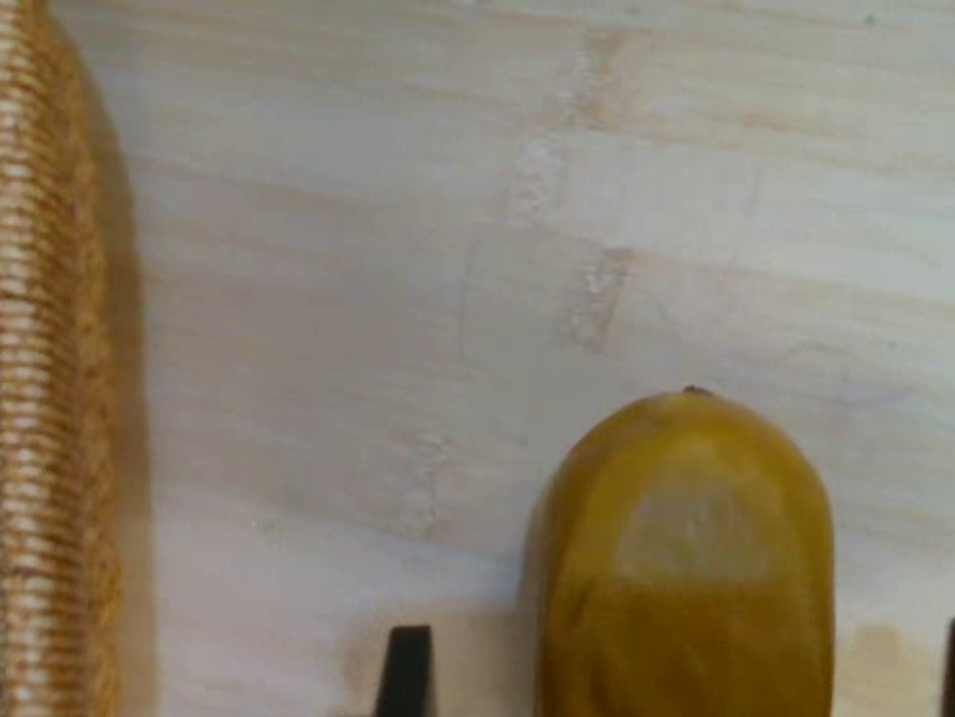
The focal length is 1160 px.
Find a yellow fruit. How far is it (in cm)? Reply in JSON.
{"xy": [683, 546], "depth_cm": 18.6}
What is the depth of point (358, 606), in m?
0.25
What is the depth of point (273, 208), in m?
0.27
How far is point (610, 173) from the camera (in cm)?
25.1
